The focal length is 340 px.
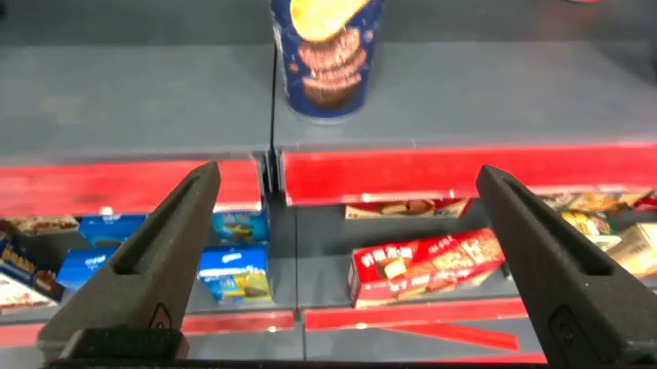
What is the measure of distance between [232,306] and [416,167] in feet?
1.431

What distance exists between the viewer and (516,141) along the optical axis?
0.873 ft

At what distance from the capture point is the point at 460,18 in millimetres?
367

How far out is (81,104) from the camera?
0.923 feet

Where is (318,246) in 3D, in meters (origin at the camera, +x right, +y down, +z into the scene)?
(-0.013, 0.121, 0.644)

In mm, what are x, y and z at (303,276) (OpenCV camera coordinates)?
(-41, 169, 610)

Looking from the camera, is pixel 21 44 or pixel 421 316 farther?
pixel 421 316

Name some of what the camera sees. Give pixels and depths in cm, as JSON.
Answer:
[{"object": "dark blue chip can", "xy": [326, 51], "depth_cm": 24.0}]

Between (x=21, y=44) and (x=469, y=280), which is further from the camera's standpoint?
(x=469, y=280)

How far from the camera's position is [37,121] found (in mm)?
267

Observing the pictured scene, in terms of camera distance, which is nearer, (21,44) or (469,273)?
(21,44)

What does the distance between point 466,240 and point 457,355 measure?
1.493ft

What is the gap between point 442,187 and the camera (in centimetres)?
27.6

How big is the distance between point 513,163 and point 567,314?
218 millimetres

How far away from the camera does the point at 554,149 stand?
26.5cm

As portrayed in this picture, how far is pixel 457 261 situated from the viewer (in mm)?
518

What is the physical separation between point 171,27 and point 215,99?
0.436 ft

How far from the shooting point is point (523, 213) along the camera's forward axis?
98mm
